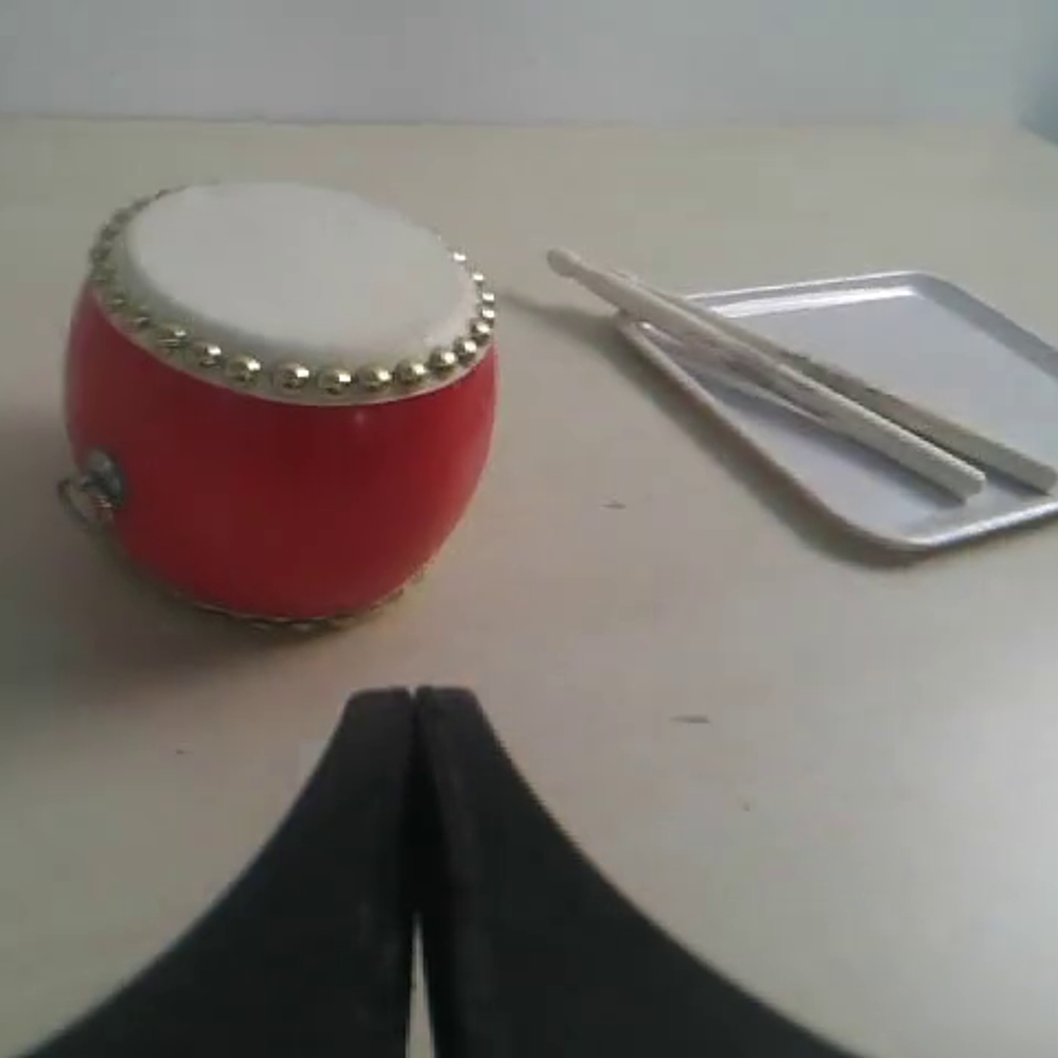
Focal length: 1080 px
Question: How much is the width of the red drum @ 281,347, in mm? No need to be exact. Number only.
Answer: 128

Question: From the camera, how far is the red drum @ 281,347, in mm? No need to be exact. Number only.
Answer: 287

